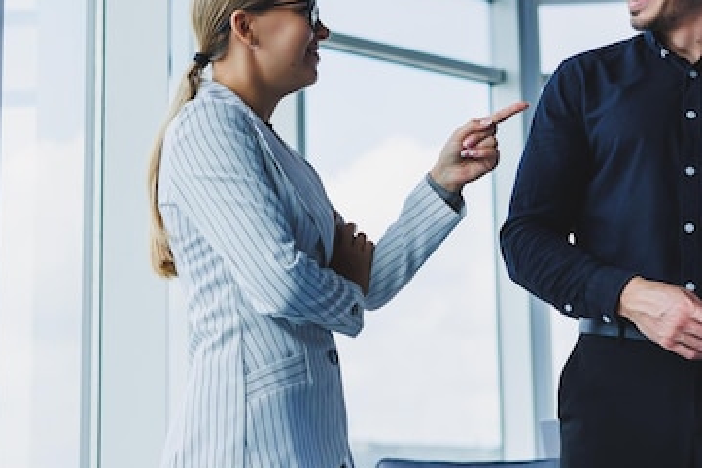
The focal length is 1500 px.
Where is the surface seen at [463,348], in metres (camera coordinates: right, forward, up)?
(0.63, 8.46, -0.64)

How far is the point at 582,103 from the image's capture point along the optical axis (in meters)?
2.37

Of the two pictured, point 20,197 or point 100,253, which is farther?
point 100,253

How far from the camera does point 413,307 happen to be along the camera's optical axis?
26.9 feet

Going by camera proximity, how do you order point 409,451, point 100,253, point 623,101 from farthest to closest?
1. point 409,451
2. point 100,253
3. point 623,101

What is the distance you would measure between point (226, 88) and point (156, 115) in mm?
2387

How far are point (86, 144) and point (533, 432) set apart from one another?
4.99 m

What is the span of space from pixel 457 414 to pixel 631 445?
6.25 meters

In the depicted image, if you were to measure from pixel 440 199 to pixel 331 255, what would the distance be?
176 mm

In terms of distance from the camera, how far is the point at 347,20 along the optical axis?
8052 millimetres

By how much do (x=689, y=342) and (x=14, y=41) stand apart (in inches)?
66.1

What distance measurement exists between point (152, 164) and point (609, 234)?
708 millimetres

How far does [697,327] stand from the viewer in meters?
2.04

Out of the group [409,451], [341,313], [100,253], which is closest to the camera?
[341,313]

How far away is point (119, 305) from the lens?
433cm

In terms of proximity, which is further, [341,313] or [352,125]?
[352,125]

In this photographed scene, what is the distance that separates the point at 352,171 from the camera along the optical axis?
310 inches

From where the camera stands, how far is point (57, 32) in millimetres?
3677

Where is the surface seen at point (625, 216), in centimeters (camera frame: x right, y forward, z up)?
(41, 226, 3)

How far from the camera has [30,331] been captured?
11.1ft

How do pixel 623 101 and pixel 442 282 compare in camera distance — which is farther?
pixel 442 282

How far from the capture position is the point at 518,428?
8545mm

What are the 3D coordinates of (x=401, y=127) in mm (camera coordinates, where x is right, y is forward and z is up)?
(276, 8177, 584)
